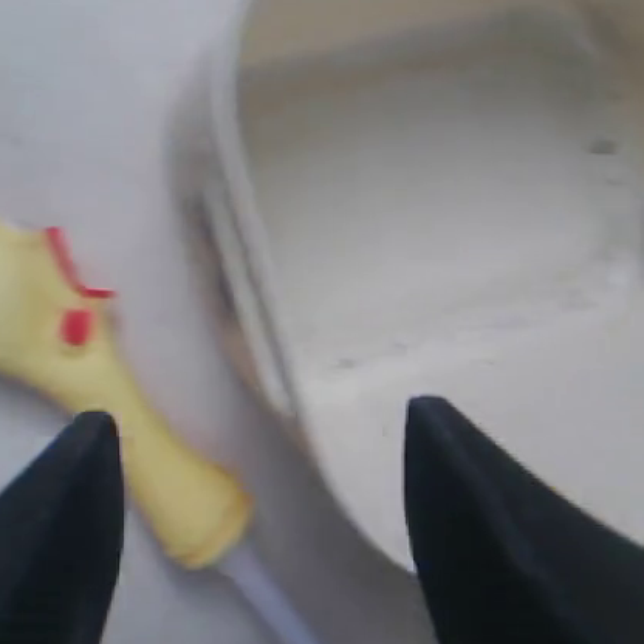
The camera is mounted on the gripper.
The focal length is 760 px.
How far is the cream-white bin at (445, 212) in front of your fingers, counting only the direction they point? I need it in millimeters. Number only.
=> 249
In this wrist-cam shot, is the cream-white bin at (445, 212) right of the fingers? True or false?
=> True.
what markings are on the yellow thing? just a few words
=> red patch and red edging
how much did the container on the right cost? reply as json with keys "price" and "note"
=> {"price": null, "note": "can't tell the price from a photo"}
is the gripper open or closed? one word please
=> open
